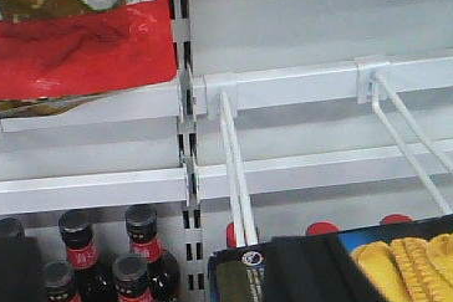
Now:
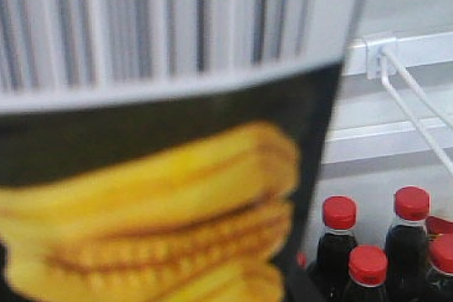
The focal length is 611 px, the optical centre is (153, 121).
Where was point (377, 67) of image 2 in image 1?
[368, 92]
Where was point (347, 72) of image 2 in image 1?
[338, 96]
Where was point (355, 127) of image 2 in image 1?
[342, 150]
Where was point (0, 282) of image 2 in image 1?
on the gripper
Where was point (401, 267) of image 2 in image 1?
hidden
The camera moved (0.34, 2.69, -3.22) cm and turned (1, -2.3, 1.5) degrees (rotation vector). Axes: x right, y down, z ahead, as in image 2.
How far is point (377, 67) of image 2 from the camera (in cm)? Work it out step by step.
Same point in image 1: (368, 92)
Lens distortion: small
Corrected for the turn = (368, 92) rotated by (-1, 2.3, -1.5) degrees = (395, 96)
Disparity in y = 96 − 67 = 29 px
Pixels from centre = 96 − 121 = -25 px
Depth = (focal length × move down − pixels from centre × move ahead) / disparity = (611 × 2.69 − (-25) × (-3.22)) / 29 = (1643.59 − 80.5) / 29 = 1563.09 / 29 = 53.9 cm
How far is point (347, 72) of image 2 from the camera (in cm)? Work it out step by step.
Same point in image 1: (338, 96)
Lens distortion: small
Corrected for the turn = (338, 96) rotated by (-1, 2.3, -1.5) degrees = (364, 101)
Disparity in y = 101 − 72 = 29 px
Pixels from centre = 101 − 121 = -20 px
Depth = (focal length × move down − pixels from centre × move ahead) / disparity = (611 × 2.69 − (-20) × (-3.22)) / 29 = (1643.59 − 64.4) / 29 = 1579.19 / 29 = 54.5 cm
